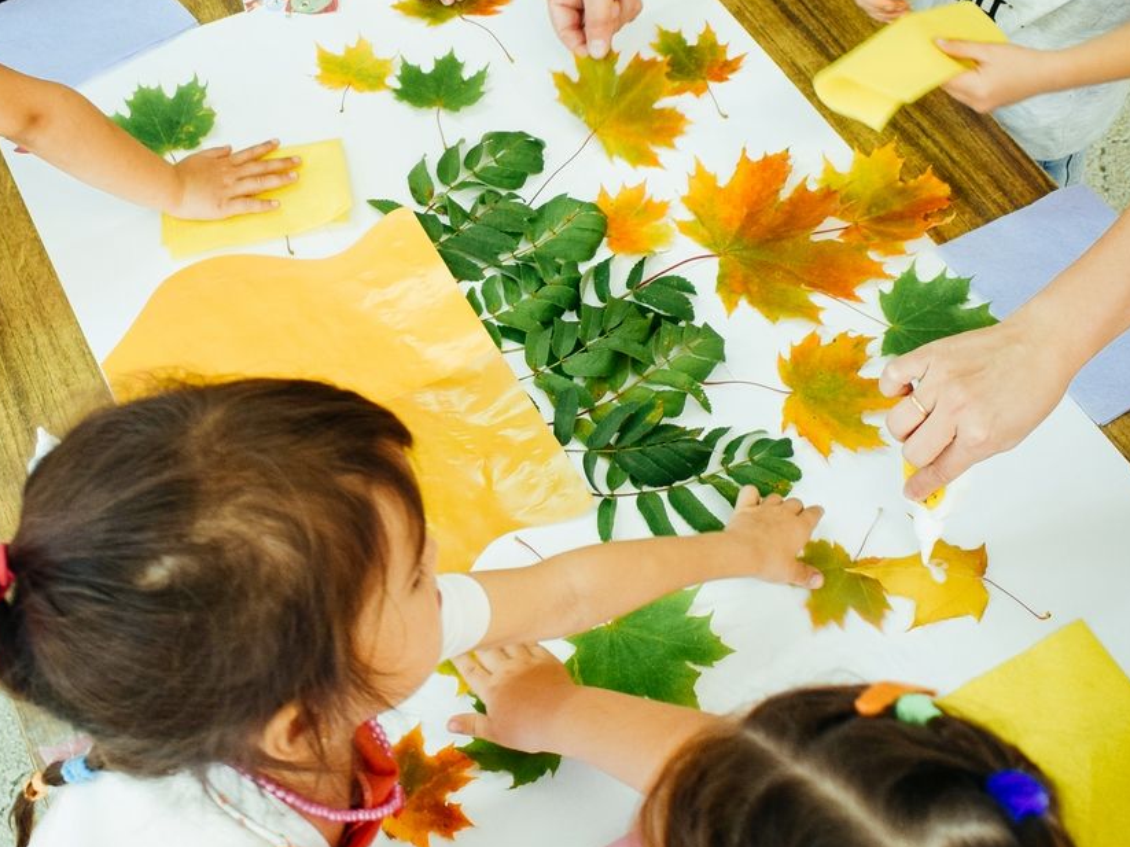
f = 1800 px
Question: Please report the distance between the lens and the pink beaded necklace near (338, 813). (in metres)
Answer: about 1.059 meters

